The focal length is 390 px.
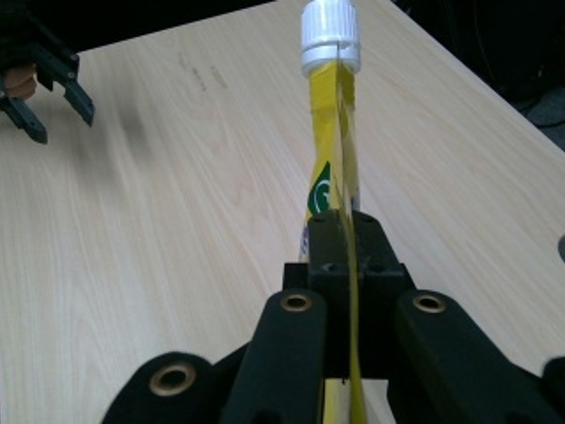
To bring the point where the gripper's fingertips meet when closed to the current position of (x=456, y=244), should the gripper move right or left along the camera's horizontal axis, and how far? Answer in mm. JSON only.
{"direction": "right", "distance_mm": 157}

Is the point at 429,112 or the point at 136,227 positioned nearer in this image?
the point at 136,227

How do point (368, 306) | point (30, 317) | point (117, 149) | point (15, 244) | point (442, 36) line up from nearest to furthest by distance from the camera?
1. point (368, 306)
2. point (30, 317)
3. point (15, 244)
4. point (117, 149)
5. point (442, 36)

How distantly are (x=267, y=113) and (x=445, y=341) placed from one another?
0.44 m

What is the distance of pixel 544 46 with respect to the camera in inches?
46.55

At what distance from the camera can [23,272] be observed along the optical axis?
374 mm

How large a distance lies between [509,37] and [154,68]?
1.23 metres

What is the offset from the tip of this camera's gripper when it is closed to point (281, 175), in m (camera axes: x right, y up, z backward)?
(-0.015, 0.046, -0.311)

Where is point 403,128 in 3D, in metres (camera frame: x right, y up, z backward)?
(0.146, 0.101, -0.455)

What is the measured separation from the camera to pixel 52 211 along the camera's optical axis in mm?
412

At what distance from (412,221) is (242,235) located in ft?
0.56

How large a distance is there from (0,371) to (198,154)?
0.27 meters

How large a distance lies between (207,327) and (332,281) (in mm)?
283

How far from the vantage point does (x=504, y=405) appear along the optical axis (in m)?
0.05

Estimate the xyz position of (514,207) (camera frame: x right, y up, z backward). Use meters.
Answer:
(0.243, 0.005, -0.388)

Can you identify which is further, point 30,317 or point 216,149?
point 216,149

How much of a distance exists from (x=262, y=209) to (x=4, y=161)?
30.6cm

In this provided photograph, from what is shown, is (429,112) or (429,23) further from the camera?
(429,23)

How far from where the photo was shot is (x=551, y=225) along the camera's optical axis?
0.37 meters

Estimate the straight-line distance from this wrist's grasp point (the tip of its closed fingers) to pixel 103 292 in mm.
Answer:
312

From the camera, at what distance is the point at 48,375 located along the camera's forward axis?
0.32 metres

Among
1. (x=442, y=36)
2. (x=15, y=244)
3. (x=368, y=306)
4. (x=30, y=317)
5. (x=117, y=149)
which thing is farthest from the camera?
(x=442, y=36)

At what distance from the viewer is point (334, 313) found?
7.7 cm

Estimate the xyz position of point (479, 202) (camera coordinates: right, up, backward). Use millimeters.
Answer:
(208, 10, -394)

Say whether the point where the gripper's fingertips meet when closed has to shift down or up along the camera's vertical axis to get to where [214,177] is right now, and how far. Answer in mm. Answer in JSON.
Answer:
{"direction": "up", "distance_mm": 44}

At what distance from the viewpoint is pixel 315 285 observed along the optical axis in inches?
3.06

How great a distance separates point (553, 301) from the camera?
1.092 feet
